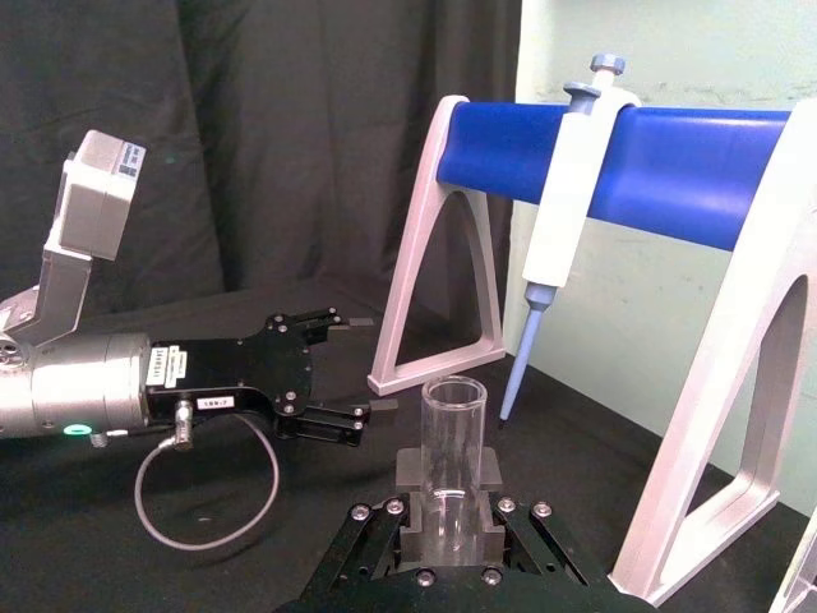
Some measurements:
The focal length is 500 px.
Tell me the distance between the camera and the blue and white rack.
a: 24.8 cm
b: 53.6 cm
a: 24.8 cm

